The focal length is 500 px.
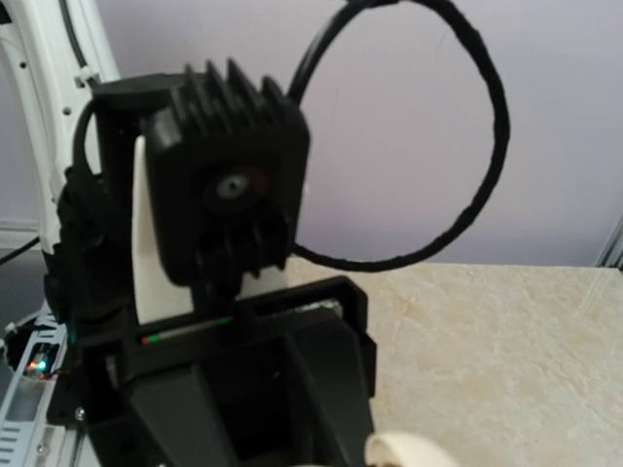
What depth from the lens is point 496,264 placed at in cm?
78.6

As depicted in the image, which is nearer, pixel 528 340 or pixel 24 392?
pixel 24 392

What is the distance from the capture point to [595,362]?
0.561m

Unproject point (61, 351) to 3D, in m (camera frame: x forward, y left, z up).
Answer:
(0.484, 0.257, -0.124)

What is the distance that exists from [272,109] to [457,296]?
58.6 centimetres

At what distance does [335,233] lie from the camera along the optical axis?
2.357ft

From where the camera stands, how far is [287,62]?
1.863 ft

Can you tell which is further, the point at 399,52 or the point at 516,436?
the point at 399,52

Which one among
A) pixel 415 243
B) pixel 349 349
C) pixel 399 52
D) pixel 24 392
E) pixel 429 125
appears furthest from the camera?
pixel 415 243

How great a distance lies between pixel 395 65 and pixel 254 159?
52.4 centimetres

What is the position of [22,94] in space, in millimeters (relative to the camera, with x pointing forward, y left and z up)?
(338, 215, 105)

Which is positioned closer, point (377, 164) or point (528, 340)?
point (528, 340)

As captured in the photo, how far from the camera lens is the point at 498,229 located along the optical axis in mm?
744

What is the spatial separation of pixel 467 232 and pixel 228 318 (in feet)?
2.123

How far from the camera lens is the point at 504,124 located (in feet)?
0.637

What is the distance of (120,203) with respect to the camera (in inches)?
7.95

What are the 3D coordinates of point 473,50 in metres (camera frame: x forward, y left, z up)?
(0.165, -0.059, 0.065)

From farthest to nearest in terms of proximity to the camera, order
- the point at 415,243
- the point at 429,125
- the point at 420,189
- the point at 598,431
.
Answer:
the point at 415,243
the point at 420,189
the point at 429,125
the point at 598,431

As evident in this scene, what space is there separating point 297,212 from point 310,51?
4.4cm

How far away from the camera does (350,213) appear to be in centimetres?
69.9

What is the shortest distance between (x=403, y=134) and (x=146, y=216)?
54.3 cm

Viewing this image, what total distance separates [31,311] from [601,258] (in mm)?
884

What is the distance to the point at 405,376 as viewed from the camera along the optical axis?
0.517 m
